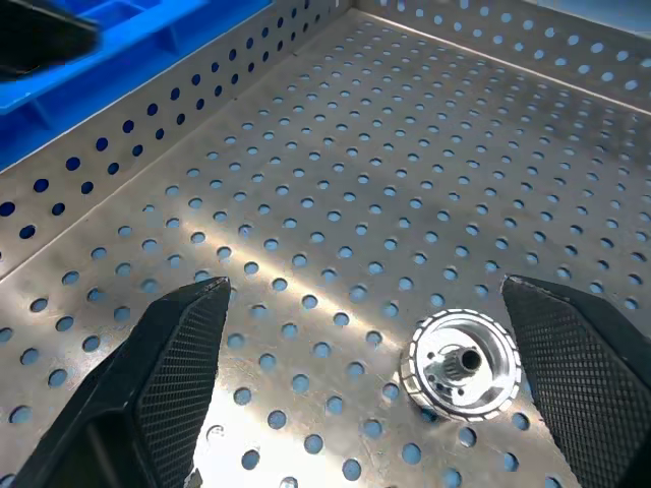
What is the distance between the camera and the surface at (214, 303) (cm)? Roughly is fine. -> 9 centimeters.
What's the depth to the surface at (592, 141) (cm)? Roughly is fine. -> 27 centimeters.
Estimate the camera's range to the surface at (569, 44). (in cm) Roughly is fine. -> 29 centimeters.
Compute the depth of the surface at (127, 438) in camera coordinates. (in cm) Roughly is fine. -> 6 centimeters.
